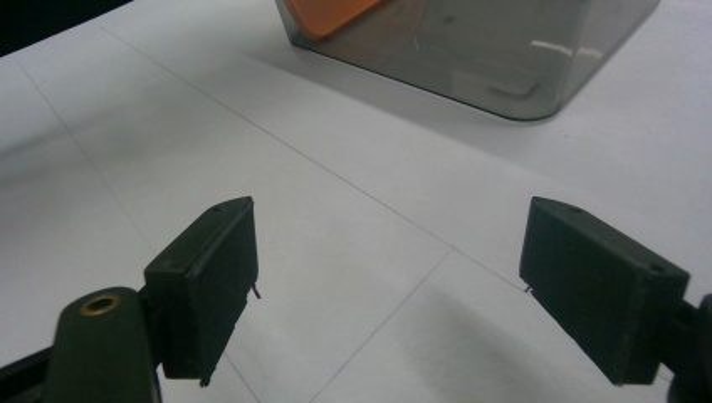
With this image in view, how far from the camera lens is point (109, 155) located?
0.248 m

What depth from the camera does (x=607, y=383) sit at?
0.110m

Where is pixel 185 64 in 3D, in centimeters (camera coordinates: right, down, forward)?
(-14.9, -11.9, 31.8)

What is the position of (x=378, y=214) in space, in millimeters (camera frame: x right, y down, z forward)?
(11, 6, 170)

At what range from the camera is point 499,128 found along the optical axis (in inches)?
7.49

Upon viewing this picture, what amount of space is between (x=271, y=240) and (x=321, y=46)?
167mm

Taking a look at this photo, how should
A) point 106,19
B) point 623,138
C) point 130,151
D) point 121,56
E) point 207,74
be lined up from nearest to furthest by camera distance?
1. point 623,138
2. point 130,151
3. point 207,74
4. point 121,56
5. point 106,19

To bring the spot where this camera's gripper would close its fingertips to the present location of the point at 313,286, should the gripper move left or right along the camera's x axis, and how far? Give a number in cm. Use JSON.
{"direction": "left", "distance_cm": 2.6}

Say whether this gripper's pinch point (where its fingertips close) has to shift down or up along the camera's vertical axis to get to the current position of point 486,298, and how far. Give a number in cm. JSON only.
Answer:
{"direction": "down", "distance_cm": 2.9}

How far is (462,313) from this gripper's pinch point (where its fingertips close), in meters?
0.050

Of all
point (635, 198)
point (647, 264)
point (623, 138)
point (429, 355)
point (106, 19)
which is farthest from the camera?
point (106, 19)

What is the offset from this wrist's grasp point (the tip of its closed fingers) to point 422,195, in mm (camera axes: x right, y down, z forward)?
(23, -9, 60)

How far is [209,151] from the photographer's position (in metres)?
0.228

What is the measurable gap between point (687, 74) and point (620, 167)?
8.2 centimetres

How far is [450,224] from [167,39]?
354 millimetres

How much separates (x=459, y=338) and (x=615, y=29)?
0.189m

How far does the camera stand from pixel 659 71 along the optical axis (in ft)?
0.643

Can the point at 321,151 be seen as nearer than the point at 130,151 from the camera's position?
Yes

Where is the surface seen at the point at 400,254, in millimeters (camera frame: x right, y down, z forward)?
(19, 22, 154)

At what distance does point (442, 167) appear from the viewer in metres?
0.181

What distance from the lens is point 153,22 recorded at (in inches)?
15.85

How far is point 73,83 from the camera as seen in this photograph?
0.338 metres

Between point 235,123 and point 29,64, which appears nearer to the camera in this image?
point 235,123

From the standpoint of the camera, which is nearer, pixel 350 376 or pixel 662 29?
pixel 350 376

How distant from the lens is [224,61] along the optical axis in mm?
307

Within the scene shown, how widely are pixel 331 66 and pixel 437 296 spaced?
19.1 centimetres

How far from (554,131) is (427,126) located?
6.4 centimetres
